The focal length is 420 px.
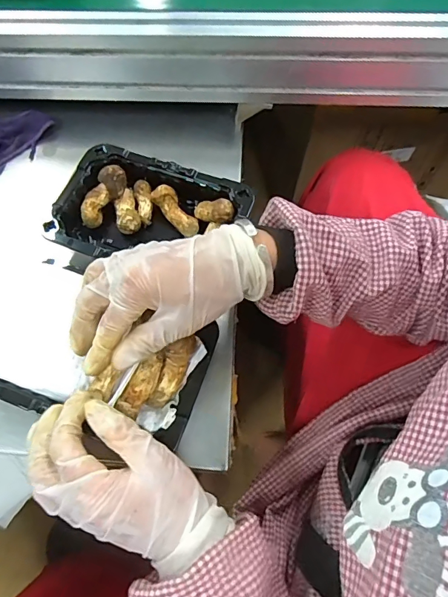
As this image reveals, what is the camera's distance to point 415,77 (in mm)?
432

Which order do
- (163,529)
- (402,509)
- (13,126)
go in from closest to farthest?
(402,509) < (163,529) < (13,126)

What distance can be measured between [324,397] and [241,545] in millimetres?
203

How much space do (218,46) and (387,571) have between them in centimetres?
43.5

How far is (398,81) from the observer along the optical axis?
437 millimetres

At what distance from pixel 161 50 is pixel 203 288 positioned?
27.4cm

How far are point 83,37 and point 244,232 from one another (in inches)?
10.88

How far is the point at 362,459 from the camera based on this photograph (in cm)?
39.0

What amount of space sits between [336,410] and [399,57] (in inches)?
13.74

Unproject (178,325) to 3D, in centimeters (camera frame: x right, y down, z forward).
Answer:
(-3.3, 1.8, 29.3)

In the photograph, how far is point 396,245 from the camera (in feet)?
1.070

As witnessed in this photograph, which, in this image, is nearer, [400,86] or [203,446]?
[203,446]

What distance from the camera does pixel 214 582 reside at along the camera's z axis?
0.264m

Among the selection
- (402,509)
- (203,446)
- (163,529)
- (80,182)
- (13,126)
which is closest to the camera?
(402,509)

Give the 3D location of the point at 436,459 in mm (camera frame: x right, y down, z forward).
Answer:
(121, 92, 256)

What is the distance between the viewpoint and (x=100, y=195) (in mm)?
423

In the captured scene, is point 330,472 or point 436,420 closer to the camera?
point 436,420

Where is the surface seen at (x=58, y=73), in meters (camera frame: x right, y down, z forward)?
(-0.179, -0.242, 0.433)

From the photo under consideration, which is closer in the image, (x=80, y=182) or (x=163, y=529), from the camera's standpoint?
(x=163, y=529)

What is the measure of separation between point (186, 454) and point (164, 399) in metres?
0.057

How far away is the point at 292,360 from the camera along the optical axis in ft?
2.036

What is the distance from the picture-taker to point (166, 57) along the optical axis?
414 millimetres

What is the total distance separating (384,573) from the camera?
0.237m
